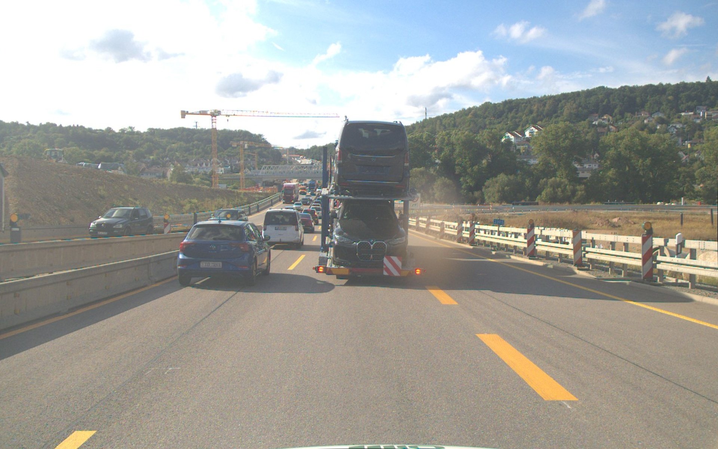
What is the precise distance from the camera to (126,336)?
7848 millimetres

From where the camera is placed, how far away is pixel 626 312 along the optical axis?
10.6m

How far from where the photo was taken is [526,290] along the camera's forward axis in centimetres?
1364

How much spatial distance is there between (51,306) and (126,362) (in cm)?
376

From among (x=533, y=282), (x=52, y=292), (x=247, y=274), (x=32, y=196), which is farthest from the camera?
(x=32, y=196)

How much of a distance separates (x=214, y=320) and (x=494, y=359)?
4436mm

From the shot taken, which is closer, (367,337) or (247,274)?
(367,337)

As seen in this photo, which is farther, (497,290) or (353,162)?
(353,162)

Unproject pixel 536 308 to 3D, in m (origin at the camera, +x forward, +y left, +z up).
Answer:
(10.75, -3.06, -1.49)

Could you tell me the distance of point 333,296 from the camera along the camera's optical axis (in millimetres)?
12152

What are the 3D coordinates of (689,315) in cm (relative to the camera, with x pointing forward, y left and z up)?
(1022, -550, -152)

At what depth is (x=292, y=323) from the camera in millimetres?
8974

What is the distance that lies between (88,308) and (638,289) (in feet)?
38.5

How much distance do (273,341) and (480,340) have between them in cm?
266

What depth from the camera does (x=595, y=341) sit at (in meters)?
7.88

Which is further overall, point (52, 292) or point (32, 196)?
point (32, 196)

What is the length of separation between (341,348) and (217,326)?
7.75ft

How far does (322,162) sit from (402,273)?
4823 millimetres

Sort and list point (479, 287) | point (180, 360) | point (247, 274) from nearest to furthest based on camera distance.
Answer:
1. point (180, 360)
2. point (247, 274)
3. point (479, 287)

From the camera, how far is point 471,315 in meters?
9.84

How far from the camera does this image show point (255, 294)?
12.4 metres

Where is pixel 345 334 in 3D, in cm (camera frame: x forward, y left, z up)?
(819, 26, -147)

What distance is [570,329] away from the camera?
28.8 feet
